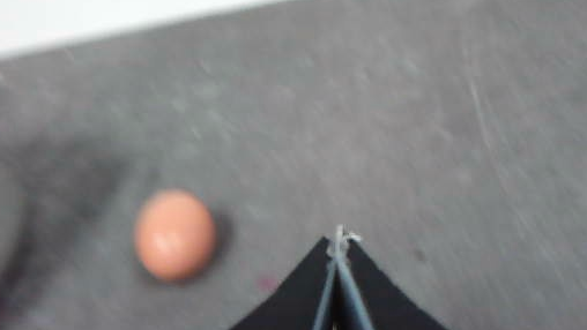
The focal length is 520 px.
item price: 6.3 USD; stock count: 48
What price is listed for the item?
The listed price is 6.3 USD.

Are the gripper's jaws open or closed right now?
They look closed.

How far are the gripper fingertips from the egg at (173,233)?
189 mm

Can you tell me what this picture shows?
A blurry view of a dark gray surface with a brownish-orange egg on it, the tip of a dark gripper at the bottom, and part of a dark rounded object at the left edge.

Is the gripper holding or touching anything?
No, it doesn't appear to be holding or touching any object.

